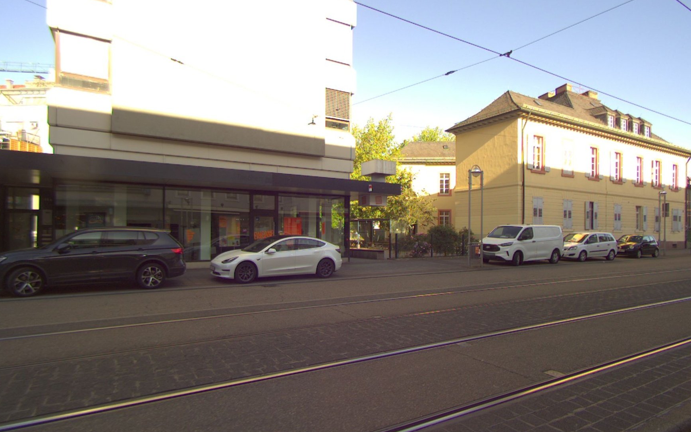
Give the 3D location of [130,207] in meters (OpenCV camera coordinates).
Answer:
(-9.61, -0.38, 17.24)

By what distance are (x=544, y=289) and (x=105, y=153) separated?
48.0 ft

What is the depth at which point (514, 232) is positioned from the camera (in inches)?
757

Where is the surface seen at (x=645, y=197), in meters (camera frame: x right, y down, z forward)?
(26.46, -1.58, 35.40)

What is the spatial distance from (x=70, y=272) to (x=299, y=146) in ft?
33.8

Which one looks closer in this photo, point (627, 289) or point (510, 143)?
point (627, 289)

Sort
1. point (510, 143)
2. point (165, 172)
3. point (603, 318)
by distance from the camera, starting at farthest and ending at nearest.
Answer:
point (510, 143) → point (165, 172) → point (603, 318)

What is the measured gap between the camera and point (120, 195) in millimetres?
14380

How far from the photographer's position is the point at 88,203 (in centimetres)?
1648

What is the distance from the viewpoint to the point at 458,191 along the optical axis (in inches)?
1171

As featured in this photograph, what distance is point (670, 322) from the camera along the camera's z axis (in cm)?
607

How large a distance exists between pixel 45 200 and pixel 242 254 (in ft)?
32.8

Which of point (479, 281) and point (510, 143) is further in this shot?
point (510, 143)

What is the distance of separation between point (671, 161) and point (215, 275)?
44.3 m

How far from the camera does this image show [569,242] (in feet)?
73.2

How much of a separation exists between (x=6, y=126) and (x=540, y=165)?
47.3 metres

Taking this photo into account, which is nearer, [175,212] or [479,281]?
[479,281]

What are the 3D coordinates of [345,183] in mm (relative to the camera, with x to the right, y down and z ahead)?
(-27, -1373, 17037)

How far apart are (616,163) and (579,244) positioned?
14816mm

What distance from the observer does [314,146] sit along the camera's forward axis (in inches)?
709

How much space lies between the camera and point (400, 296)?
26.8 feet

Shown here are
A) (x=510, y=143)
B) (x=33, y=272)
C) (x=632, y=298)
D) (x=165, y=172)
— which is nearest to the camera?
(x=632, y=298)

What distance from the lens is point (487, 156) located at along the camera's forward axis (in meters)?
27.7
